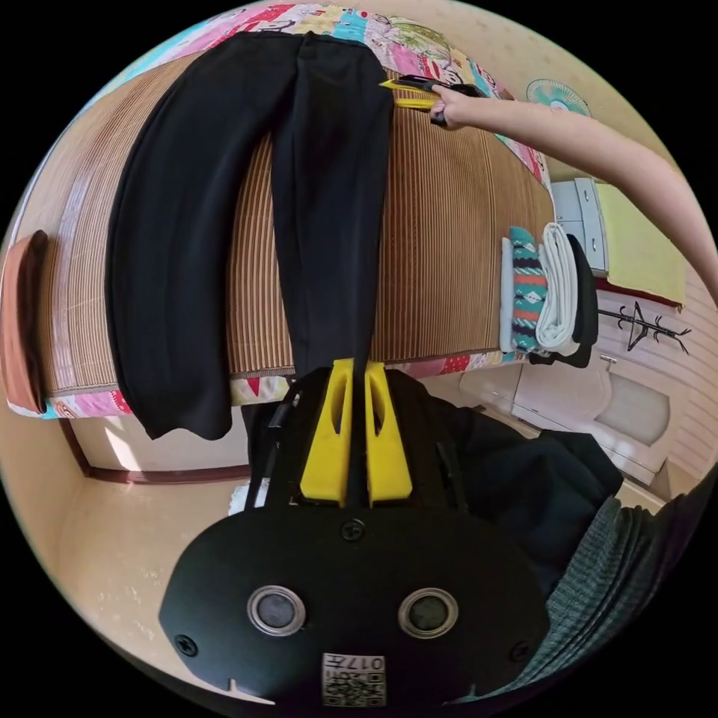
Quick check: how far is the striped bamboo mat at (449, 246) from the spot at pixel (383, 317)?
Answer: 23.7 cm.
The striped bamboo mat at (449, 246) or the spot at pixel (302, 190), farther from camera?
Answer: The striped bamboo mat at (449, 246).
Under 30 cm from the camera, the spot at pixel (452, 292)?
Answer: No.
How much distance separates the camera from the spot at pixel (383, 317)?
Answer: 36.5 cm.
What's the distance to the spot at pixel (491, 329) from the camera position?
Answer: 54.2 cm.
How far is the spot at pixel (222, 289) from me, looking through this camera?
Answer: 24.1 cm.
